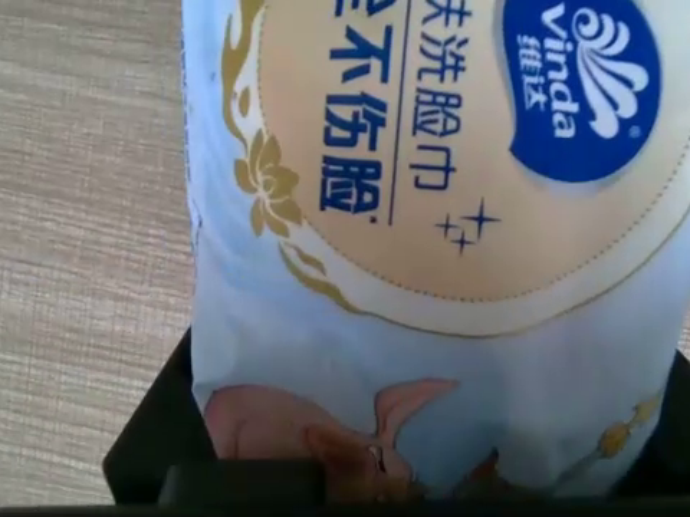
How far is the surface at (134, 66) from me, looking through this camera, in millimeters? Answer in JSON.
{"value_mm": 145}

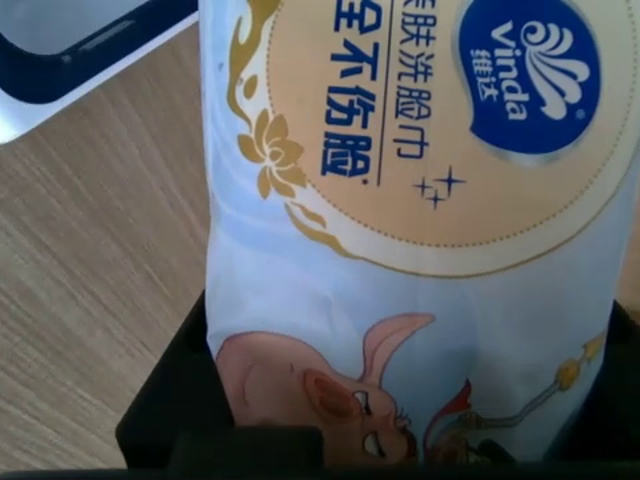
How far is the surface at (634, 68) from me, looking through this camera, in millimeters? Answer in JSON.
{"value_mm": 59}

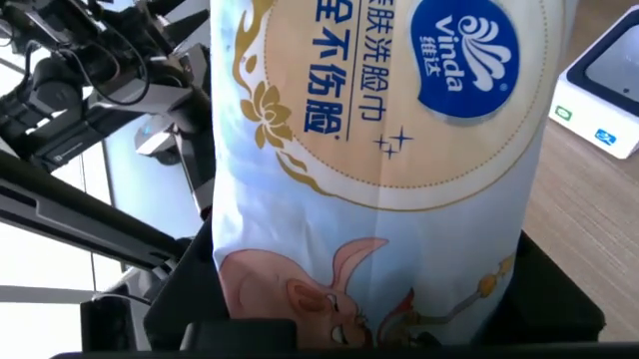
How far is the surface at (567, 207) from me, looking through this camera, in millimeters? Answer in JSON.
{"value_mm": 339}

